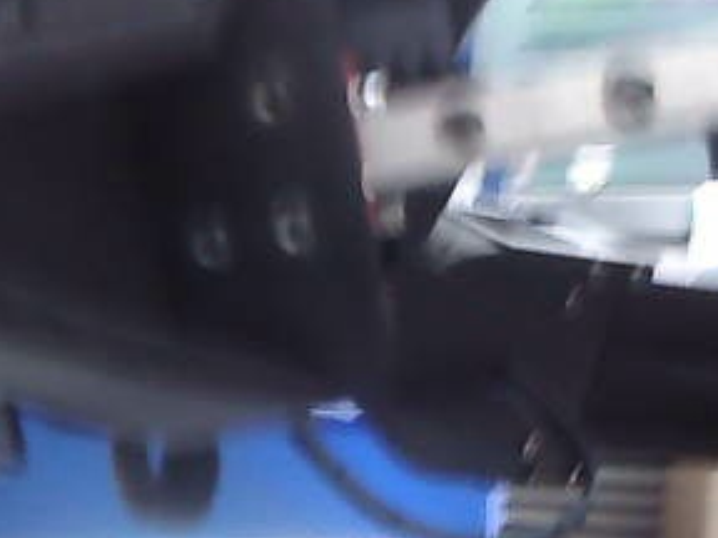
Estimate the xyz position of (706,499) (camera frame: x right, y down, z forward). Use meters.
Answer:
(0.597, 0.398, 1.960)

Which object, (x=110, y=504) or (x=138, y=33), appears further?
(x=110, y=504)

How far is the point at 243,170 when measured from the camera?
0.446ft

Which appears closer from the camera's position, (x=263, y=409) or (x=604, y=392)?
(x=263, y=409)

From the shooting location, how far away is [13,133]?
0.335 feet

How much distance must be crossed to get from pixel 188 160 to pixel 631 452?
0.170m

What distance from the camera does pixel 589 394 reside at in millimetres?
259

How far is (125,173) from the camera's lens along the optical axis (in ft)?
0.417

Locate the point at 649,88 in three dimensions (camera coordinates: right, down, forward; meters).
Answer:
(0.037, -0.023, 0.152)

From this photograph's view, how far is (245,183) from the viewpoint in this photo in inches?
5.35

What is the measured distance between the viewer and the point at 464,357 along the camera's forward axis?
247 millimetres

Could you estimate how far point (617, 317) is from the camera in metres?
0.263

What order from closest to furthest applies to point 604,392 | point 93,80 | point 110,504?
point 93,80
point 604,392
point 110,504

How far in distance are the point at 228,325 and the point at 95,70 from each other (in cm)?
3.8

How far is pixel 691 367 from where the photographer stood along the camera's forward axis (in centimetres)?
27.1

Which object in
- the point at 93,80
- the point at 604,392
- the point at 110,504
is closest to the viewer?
the point at 93,80

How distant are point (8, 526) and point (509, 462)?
66.8 cm

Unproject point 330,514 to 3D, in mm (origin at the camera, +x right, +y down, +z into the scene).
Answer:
(-20, 173, 787)

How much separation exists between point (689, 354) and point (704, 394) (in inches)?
0.42

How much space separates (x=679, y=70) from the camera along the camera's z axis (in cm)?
15.1

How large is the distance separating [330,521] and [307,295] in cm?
67.5

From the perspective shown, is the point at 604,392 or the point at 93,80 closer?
the point at 93,80

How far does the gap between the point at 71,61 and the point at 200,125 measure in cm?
2.9
